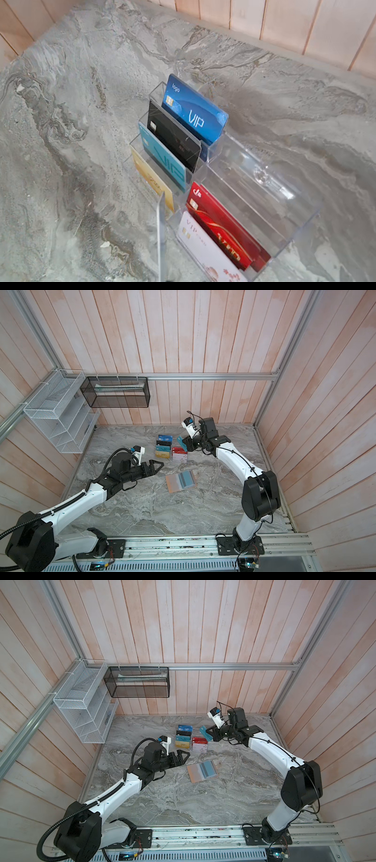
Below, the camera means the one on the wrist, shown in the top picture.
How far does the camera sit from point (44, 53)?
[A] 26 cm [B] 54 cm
B
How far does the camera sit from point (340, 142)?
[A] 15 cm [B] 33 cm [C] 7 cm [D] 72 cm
B
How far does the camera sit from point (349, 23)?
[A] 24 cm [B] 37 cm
B
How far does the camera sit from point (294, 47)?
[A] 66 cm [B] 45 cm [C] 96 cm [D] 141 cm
B
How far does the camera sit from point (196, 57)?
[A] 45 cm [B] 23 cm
A
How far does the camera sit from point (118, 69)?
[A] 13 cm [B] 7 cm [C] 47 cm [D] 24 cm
C
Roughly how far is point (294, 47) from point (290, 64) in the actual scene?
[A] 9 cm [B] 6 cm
B
